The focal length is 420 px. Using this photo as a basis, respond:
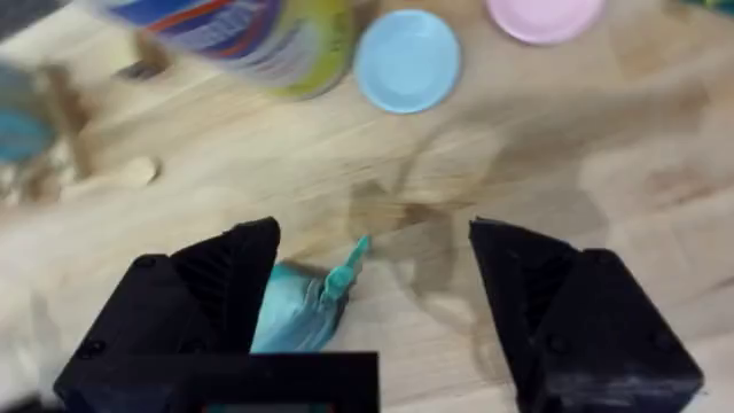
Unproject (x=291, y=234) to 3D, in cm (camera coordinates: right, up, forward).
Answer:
(-6.9, -3.0, 36.2)

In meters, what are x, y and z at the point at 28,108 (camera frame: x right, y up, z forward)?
(-0.298, 0.080, 0.363)

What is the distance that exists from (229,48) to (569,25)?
23.4 centimetres

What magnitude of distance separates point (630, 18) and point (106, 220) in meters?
0.479

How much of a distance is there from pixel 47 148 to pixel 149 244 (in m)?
0.132

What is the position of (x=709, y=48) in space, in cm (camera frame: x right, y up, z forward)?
(23.1, 10.4, 28.8)

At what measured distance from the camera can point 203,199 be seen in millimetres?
382

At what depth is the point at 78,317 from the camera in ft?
1.364

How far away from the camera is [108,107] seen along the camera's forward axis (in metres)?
0.405

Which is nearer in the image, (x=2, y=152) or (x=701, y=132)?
(x=701, y=132)

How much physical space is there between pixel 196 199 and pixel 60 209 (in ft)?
0.515

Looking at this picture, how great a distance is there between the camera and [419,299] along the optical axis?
33.7cm

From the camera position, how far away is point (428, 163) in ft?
1.096

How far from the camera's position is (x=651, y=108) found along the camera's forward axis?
297 millimetres

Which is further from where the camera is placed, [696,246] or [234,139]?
[234,139]

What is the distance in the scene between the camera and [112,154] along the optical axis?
15.92 inches

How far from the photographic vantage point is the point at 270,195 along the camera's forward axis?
36.7cm

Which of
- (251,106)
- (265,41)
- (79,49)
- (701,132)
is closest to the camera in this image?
(265,41)

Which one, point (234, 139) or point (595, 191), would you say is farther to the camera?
point (234, 139)

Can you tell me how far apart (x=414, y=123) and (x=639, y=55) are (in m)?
0.166

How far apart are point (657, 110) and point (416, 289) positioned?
0.218 m

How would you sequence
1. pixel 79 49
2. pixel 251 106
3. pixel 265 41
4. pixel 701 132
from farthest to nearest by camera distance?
pixel 79 49, pixel 251 106, pixel 701 132, pixel 265 41

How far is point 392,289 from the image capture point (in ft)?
1.123
